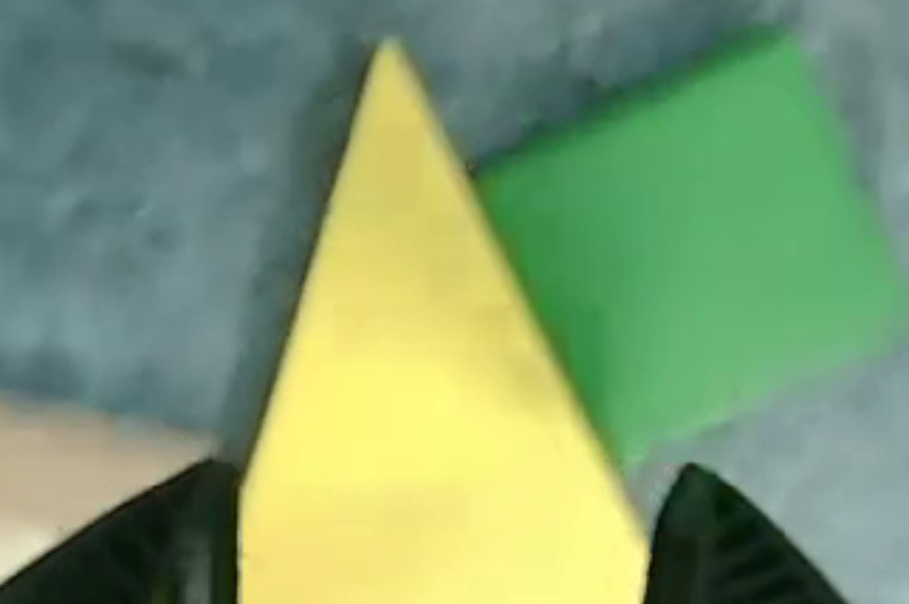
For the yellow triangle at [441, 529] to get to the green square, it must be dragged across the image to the right.
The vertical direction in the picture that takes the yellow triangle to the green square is up.
